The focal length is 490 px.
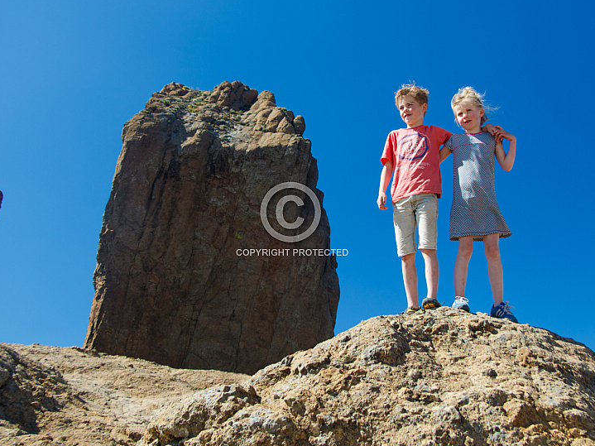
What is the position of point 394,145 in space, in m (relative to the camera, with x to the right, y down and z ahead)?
(0.96, -0.77, 4.84)

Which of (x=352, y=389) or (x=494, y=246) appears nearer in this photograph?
(x=352, y=389)

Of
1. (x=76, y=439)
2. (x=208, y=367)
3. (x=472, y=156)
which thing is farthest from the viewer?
(x=208, y=367)

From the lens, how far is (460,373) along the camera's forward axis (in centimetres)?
282

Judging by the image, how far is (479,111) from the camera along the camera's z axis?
4.65m

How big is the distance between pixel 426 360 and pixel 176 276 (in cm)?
1145

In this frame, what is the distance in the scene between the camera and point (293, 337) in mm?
13258

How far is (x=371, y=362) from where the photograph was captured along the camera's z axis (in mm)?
2864

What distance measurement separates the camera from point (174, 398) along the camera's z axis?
282 inches

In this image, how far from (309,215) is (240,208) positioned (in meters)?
2.05

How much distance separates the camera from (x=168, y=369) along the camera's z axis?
10.6 metres

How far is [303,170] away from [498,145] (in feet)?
33.7

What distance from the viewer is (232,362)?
42.3 ft

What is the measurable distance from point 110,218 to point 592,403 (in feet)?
42.2

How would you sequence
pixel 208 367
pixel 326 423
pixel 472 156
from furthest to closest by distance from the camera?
pixel 208 367
pixel 472 156
pixel 326 423

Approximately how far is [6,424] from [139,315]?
31.9 ft

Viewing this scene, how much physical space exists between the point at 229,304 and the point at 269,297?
111 cm

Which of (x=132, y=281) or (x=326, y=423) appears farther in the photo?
(x=132, y=281)

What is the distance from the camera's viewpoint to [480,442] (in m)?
2.33

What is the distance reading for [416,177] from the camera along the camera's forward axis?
4.41 metres

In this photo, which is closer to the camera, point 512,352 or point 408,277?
point 512,352

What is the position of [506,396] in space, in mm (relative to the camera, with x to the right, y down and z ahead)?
(1067, 890, 2519)

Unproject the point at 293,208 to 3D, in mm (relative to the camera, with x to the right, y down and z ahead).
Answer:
(-124, -437, 14301)
